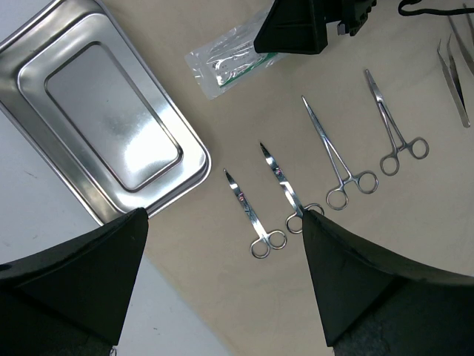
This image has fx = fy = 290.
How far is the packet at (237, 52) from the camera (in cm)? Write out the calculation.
Real size: about 5.0 cm
Edges: (226, 32), (249, 71)
Size in pixels = sqrt((249 - 226)^2 + (71 - 32)^2) = 45 px
Distance from the camera = focal length * real size / size in pixels = 290 * 5.0 / 45 = 32.2 cm
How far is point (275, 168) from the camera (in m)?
0.374
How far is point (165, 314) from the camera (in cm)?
41.8
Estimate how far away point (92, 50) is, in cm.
33.2
